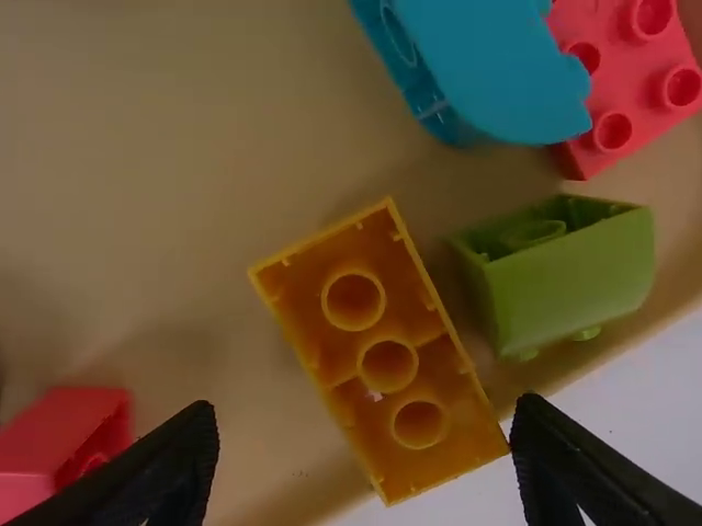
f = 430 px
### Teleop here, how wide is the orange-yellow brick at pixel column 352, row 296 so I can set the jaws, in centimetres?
3.2 cm

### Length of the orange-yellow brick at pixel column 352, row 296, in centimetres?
6.4 cm

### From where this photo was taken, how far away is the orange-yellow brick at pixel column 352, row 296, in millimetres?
93 mm

